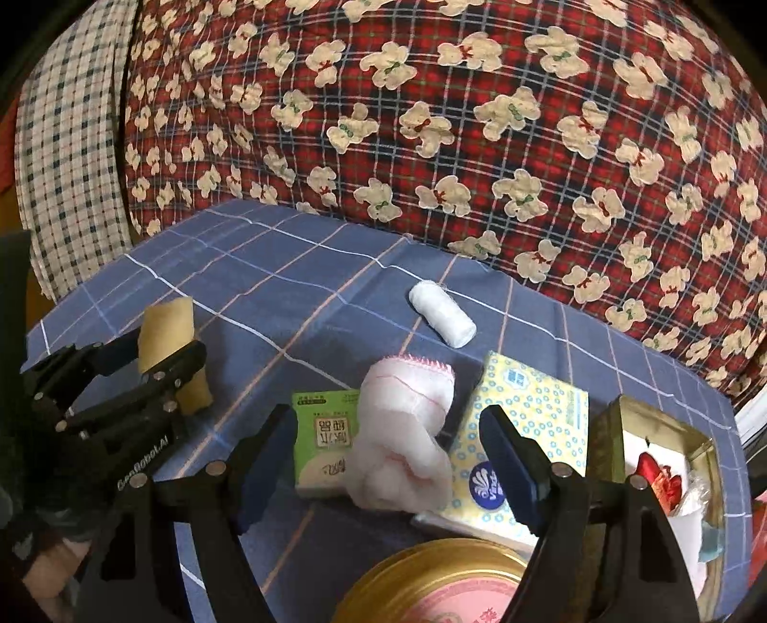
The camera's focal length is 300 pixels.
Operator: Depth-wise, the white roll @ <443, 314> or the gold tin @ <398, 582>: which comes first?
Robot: Should be the gold tin.
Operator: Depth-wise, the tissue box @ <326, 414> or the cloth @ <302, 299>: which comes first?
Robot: Should be the tissue box.
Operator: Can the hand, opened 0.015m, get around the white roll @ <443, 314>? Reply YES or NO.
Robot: NO.
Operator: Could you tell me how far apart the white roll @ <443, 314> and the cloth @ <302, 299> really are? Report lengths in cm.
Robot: Approximately 14.4cm.
